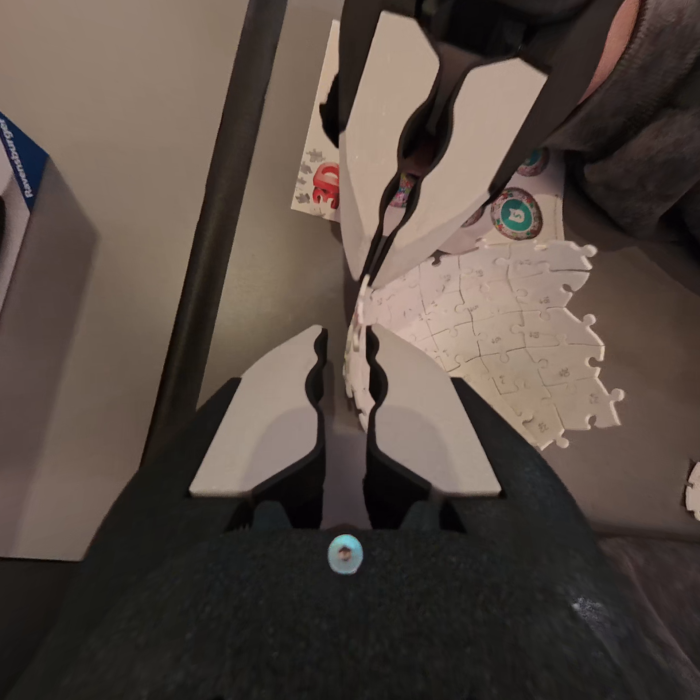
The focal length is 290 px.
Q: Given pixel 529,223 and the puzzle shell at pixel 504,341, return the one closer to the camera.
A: The puzzle shell at pixel 504,341.
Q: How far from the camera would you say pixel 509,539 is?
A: 5.5 centimetres.
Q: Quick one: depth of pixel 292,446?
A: 7.2 centimetres.
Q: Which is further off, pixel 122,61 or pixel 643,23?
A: Pixel 122,61.
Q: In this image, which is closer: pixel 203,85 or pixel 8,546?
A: Pixel 8,546.
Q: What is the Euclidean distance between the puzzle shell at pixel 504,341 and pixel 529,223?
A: 12.4 centimetres.
